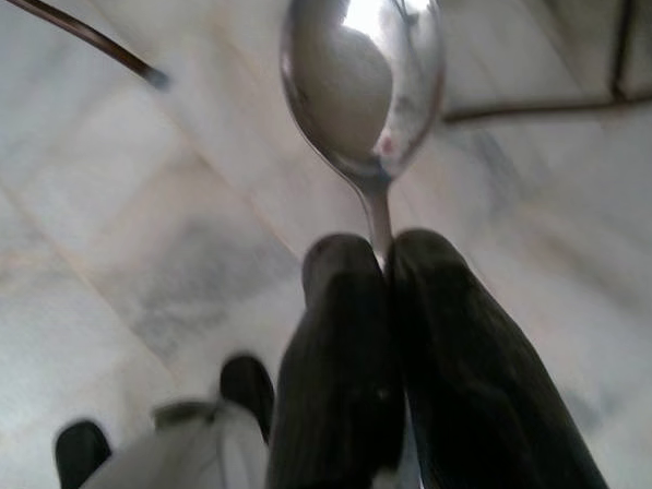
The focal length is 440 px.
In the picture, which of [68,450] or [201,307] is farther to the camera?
[201,307]

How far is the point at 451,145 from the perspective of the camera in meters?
0.704

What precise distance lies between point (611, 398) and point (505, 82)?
0.550 metres

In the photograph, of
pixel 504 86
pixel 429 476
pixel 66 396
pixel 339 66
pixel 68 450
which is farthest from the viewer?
pixel 504 86

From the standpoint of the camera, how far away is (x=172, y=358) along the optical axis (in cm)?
63.7

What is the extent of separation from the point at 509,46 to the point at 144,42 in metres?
0.650

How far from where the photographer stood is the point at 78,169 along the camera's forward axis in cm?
66.0

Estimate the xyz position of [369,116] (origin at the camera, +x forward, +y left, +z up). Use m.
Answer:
(0.107, -0.010, 0.031)

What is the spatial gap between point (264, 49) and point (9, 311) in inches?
21.70

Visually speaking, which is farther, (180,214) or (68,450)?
(180,214)

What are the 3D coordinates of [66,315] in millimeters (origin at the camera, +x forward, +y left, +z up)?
(638, 383, -105)

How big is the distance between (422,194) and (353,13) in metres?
0.588

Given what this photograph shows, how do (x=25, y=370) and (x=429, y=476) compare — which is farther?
(x=25, y=370)

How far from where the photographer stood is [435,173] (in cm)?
68.4

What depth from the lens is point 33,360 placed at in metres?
0.631

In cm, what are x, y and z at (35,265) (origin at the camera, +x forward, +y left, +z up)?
(64.4, 43.3, -3.2)

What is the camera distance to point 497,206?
68.8 cm

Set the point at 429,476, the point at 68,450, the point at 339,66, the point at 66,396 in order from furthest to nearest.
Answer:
the point at 66,396 > the point at 68,450 > the point at 339,66 > the point at 429,476

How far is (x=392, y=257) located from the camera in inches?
3.34

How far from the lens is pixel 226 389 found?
61.0 cm

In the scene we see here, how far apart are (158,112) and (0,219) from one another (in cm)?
28.5

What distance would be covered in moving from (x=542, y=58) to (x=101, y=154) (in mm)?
801

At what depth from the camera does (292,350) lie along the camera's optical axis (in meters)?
0.069
